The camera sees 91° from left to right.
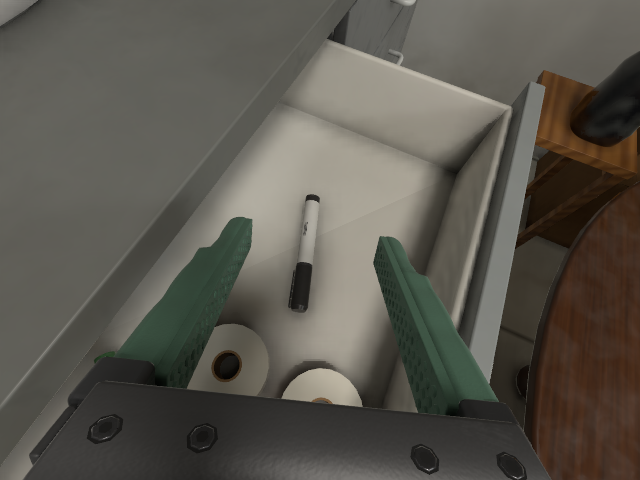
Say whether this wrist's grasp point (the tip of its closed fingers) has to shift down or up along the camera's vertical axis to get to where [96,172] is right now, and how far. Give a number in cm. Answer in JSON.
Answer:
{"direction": "up", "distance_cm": 4.2}

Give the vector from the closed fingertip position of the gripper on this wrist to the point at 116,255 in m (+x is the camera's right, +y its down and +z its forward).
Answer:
(-0.107, 0.008, 0.002)

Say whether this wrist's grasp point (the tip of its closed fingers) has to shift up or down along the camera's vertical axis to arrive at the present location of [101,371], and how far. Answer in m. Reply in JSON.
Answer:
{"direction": "down", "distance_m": 0.027}

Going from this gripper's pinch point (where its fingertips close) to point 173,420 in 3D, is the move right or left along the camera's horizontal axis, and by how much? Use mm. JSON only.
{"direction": "left", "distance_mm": 22}

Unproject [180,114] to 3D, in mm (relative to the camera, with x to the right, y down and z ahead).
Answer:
(-96, -86, 217)

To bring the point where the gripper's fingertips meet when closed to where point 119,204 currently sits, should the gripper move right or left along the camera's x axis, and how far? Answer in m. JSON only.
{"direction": "left", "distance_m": 0.114}

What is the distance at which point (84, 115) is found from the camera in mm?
210

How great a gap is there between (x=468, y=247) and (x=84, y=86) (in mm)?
307

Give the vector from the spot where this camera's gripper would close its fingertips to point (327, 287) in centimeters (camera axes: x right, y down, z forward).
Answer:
(1.1, 5.0, 17.0)

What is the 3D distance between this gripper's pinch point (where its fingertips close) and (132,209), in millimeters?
108

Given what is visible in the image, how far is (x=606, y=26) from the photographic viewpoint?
1.176m

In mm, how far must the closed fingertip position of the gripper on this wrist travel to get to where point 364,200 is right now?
235

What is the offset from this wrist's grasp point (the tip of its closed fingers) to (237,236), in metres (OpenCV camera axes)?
(-0.034, -0.002, -0.027)

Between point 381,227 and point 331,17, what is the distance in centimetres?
22.0

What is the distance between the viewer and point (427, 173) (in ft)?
1.367

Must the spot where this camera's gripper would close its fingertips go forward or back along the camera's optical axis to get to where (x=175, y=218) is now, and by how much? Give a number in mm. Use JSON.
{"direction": "forward", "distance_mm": 31}

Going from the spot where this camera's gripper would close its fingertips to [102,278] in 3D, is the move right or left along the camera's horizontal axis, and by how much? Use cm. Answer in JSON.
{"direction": "left", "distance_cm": 11.0}

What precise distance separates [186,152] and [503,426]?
0.209 metres

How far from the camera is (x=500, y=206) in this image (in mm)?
251

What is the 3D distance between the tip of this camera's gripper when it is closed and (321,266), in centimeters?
18.2
